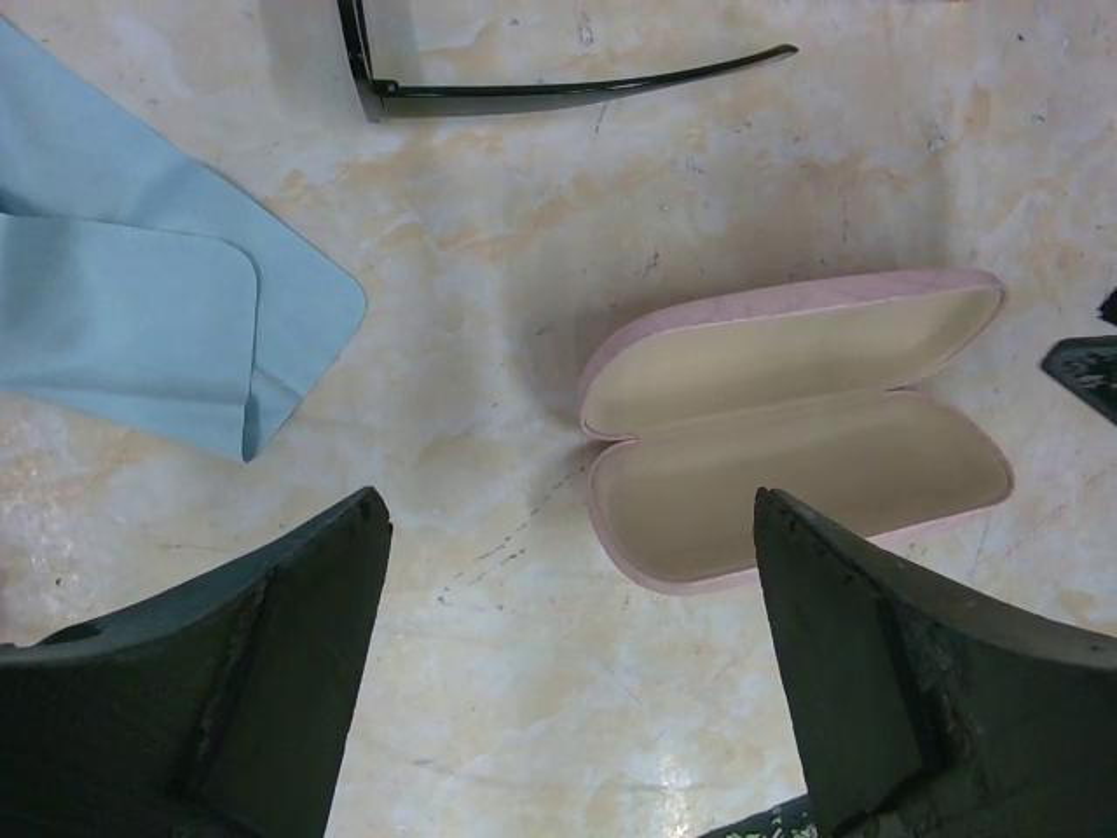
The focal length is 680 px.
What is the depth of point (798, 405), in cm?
27.0
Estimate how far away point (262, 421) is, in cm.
21.1
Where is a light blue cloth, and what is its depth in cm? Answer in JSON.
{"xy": [133, 327], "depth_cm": 19.5}
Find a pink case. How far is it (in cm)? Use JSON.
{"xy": [723, 397], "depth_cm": 25.9}
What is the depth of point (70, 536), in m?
0.198
